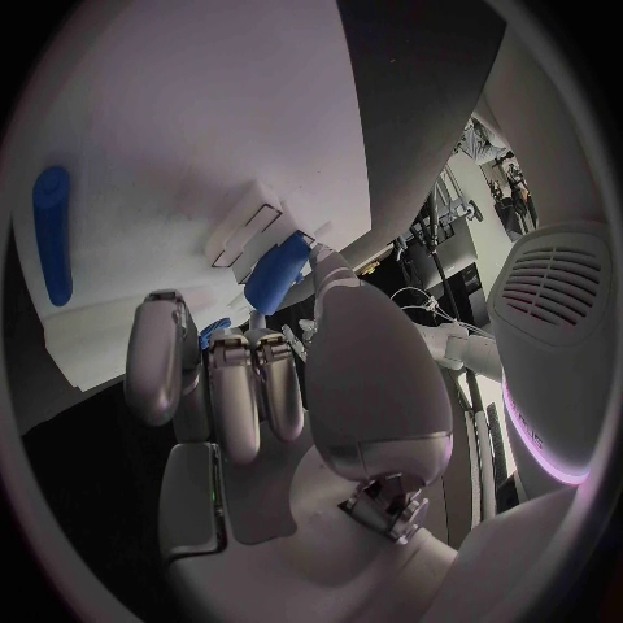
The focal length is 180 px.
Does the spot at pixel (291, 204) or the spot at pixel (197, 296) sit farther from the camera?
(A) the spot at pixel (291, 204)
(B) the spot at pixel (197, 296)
B
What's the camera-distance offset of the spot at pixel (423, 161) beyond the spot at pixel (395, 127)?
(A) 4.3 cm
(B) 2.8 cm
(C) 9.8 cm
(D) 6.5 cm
D
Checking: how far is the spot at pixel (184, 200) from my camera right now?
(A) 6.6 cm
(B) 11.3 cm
A
